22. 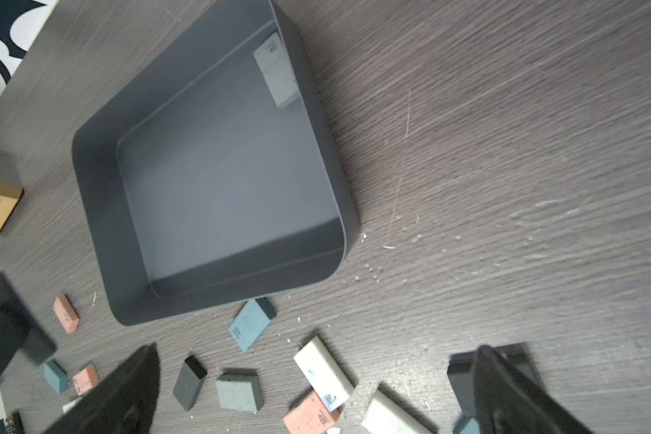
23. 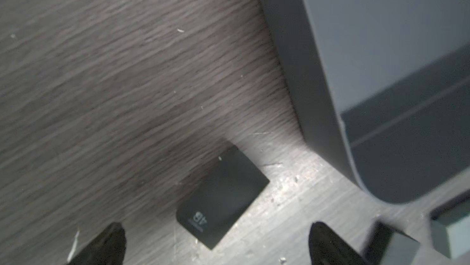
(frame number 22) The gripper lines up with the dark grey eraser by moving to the left.
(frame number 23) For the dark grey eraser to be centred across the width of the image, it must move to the left.
